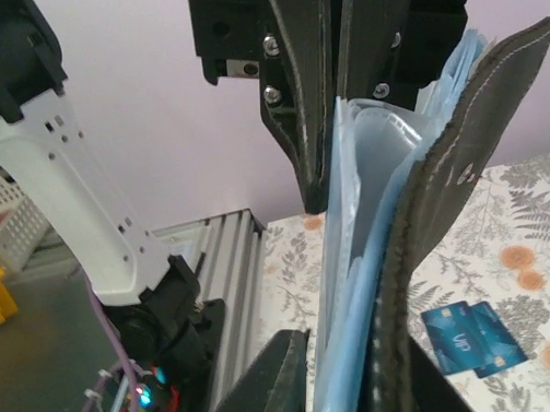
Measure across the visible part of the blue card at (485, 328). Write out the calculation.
Real size ≈ 7.7 cm
Edge pixels: (475, 305), (503, 370)
Size in pixels = sqrt((503 - 475)^2 + (370 - 305)^2) = 71 px
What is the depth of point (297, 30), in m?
0.136
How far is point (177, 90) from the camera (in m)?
0.687
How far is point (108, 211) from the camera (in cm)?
40.8
